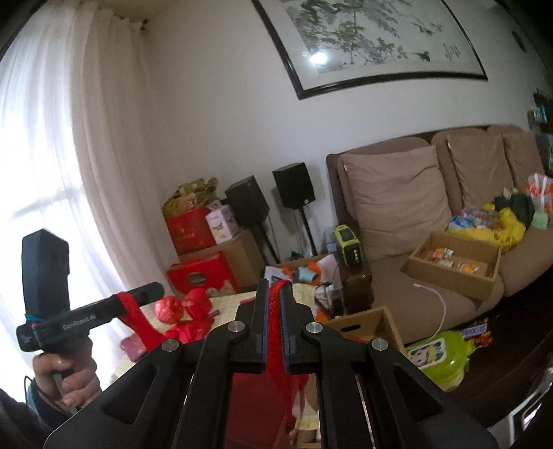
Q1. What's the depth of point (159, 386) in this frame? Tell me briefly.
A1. Point (159, 386) is at a depth of 45 mm.

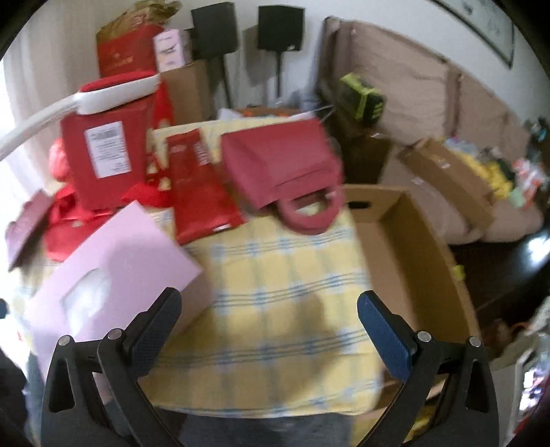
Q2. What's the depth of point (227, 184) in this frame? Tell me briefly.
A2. Point (227, 184) is at a depth of 226 mm.

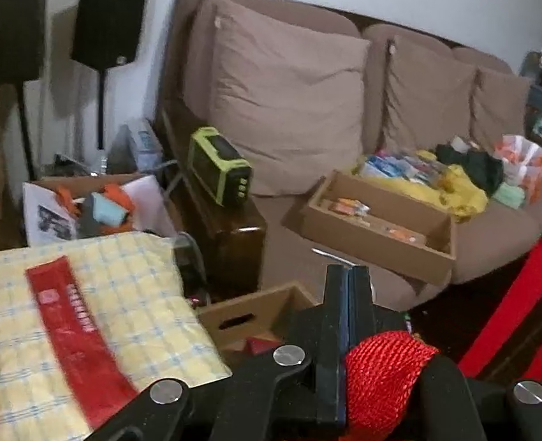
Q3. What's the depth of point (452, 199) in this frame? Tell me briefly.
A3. Point (452, 199) is at a depth of 1109 mm.

